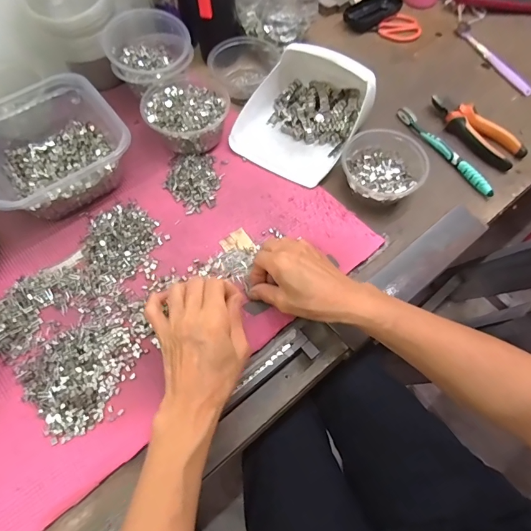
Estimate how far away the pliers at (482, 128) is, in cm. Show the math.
Opposite edges: (432, 95), (520, 159)
Physical span across the view ≈ 15.8 cm
Span in the image = √((520 - 432)² + (159 - 95)²) = 109 px
Focal length ≈ 380 px
Depth = focal length × physical span / span in the image = 380 × 15.8 / 109 = 55.1 cm
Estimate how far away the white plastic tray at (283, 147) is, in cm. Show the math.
Opposite edges: (346, 55), (269, 171)
Physical span across the view ≈ 19.2 cm
Span in the image = √((346 - 269)² + (171 - 55)²) = 139 px
Depth = focal length × physical span / span in the image = 380 × 19.2 / 139 = 52.5 cm
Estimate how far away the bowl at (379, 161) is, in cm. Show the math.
Opposite edges: (342, 166), (429, 166)
Physical span across the view ≈ 11.6 cm
Span in the image = 429 - 342 = 87 px
Depth = focal length × physical span / span in the image = 380 × 11.6 / 87 = 50.7 cm
